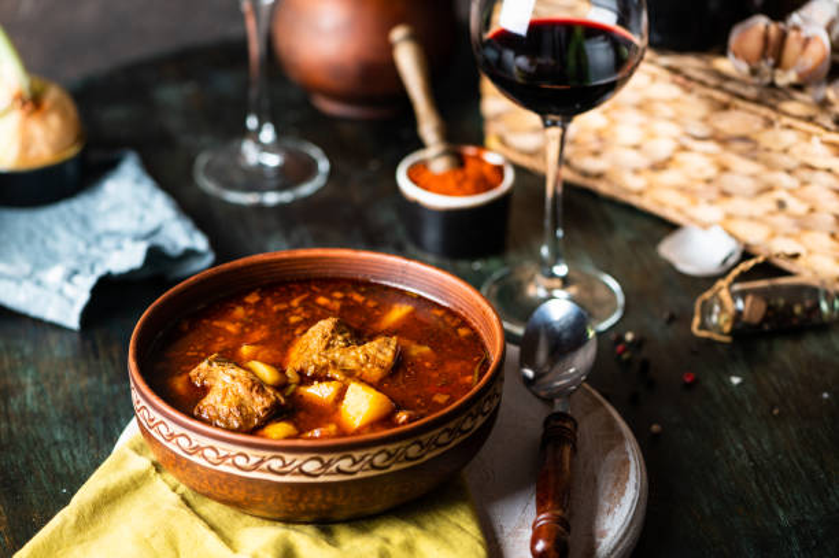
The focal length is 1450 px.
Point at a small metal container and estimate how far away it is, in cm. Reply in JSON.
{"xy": [457, 211], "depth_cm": 85.2}
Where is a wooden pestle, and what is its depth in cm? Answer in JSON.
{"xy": [421, 98], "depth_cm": 91.6}
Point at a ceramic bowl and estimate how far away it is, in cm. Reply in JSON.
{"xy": [318, 459], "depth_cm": 59.2}
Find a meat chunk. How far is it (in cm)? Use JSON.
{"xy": [342, 354], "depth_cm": 64.8}
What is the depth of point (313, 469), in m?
0.593
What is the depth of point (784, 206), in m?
0.842
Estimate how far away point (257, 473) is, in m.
0.596
